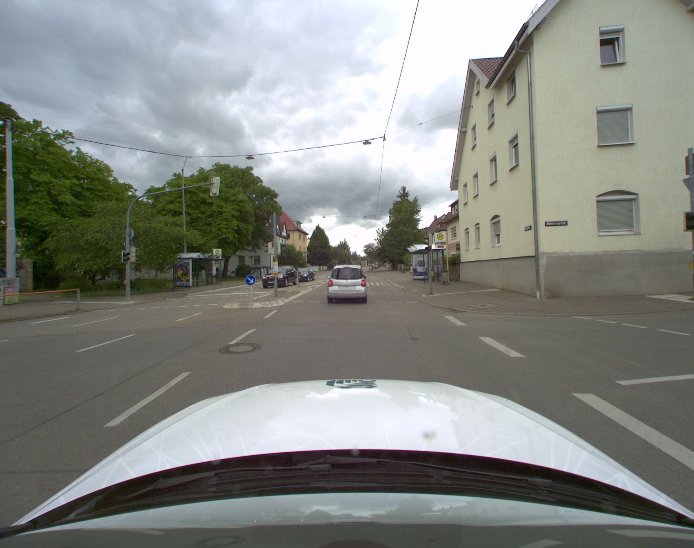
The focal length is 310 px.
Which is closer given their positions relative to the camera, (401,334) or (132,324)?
(401,334)

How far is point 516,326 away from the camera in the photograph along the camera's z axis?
7658mm

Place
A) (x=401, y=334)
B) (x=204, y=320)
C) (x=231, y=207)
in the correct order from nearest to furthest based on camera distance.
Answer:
(x=401, y=334) < (x=204, y=320) < (x=231, y=207)

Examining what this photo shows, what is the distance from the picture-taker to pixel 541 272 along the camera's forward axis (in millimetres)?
11236

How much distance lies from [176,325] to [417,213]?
5165 centimetres

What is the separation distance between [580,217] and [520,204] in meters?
2.17

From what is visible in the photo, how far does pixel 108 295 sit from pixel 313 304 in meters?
15.5

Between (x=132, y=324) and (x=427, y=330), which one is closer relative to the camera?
(x=427, y=330)

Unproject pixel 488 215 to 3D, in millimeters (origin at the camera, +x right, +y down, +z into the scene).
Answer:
(7560, -3055, 16246)

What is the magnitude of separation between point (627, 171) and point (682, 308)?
16.8 ft

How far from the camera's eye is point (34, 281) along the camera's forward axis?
27.7 metres

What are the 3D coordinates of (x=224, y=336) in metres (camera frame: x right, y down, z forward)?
(-2.73, 1.37, 6.89)

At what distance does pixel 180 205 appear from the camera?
31107 mm

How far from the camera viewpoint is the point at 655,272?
10.8m

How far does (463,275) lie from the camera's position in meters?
21.3

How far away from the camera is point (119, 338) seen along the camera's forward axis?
7262mm

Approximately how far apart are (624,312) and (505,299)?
11.8 ft

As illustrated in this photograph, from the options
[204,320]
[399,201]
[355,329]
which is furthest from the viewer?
[399,201]

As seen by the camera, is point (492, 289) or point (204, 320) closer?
point (204, 320)

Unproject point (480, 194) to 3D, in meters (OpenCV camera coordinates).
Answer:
(7.65, -4.54, 17.50)

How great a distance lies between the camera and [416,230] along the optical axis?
55.7m

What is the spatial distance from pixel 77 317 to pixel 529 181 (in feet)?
60.1

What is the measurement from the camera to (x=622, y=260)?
35.7ft
